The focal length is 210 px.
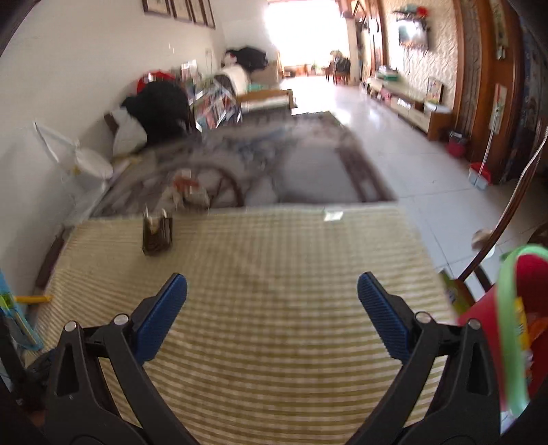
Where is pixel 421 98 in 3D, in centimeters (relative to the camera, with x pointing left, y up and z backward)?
(-190.7, 150.7, -187.6)

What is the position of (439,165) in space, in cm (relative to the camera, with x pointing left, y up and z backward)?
(-157.7, 47.2, -149.1)

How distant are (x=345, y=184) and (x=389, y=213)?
0.094 metres

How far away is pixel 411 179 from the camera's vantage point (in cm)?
142.5

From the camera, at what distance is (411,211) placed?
47.50 inches

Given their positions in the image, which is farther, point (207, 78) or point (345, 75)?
point (345, 75)

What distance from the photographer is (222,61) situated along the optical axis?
2.464 m

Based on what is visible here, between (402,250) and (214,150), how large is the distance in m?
0.479

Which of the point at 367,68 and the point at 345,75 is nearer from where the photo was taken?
the point at 367,68

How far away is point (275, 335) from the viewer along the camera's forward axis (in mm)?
187

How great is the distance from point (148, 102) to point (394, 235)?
0.972 m

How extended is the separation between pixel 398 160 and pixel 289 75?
3904 mm

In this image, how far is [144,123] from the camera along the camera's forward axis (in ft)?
2.307

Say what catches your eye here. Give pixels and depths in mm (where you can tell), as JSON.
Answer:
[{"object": "wooden chair", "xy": [503, 219]}, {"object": "small paper scrap", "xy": [333, 215], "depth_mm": 289}]

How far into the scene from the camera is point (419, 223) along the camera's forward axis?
3.706 ft

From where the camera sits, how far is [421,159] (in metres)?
1.590

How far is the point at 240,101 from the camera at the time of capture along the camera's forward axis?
1.798 metres

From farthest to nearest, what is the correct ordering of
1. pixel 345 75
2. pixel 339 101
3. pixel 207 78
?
pixel 345 75 > pixel 339 101 > pixel 207 78
